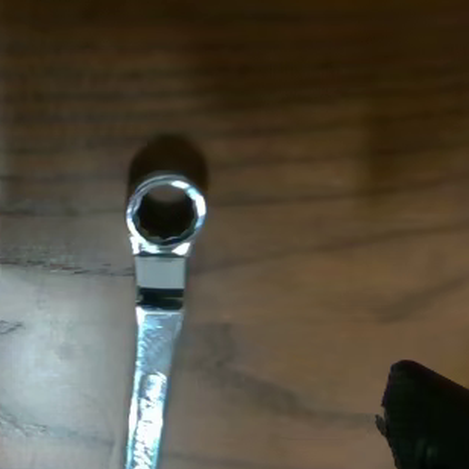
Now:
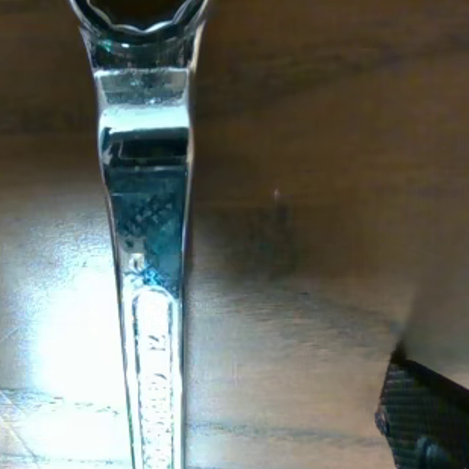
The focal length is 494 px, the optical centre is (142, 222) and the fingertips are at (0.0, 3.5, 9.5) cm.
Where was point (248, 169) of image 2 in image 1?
[210, 301]
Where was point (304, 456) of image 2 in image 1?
out of view
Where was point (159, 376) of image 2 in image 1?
[149, 422]
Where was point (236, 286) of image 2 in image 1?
[198, 368]
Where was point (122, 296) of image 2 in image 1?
[134, 375]
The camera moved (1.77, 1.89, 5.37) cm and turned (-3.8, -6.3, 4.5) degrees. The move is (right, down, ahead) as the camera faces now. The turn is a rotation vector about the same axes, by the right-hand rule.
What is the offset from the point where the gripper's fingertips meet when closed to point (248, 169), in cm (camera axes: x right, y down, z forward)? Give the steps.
Same point in image 1: (210, 301)
Lens distortion: small
With the camera's turn undone = (210, 301) rotated by (3.8, 6.3, -4.5) degrees = (270, 261)
Disparity in y = 261 - 169 = 92 px
Pixels from centre = 261 - 222 = 39 px
Depth = (focal length * move down - pixels from centre * move ahead) / disparity = (494 * 1.89 - 39 * 5.37) / 92 = (933.66 - 209.43) / 92 = 724.23 / 92 = 7.9 cm
Right of the camera = (x - centre x) * depth / focal length = (248 - 142) * 7.9 / 494 = 1.7 cm
Down from the camera = (y - centre y) * depth / focal length = (169 - 222) * 7.9 / 494 = -0.8 cm
Offset = (right, down, depth) - fingertips = (1.7, -0.8, 7.9) - (0.0, 3.5, 9.5) = (1.7, -4.3, -1.6) cm
Between the fingers? no
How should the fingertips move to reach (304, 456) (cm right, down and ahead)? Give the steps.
Same point in image 1: out of view, so can't triangulate
Estimated depth: about 10.5 cm
Right of the camera = (x - centre x) * depth / focal length = (304 - 142) * 10.5 / 494 = 3.4 cm
Down from the camera = (y - centre y) * depth / focal length = (456 - 222) * 10.5 / 494 = 5.0 cm
Offset = (right, down, depth) - fingertips = (3.4, 5.0, 10.5) - (0.0, 3.5, 9.5) = (3.4, 1.5, 1.0) cm
Between the fingers? no
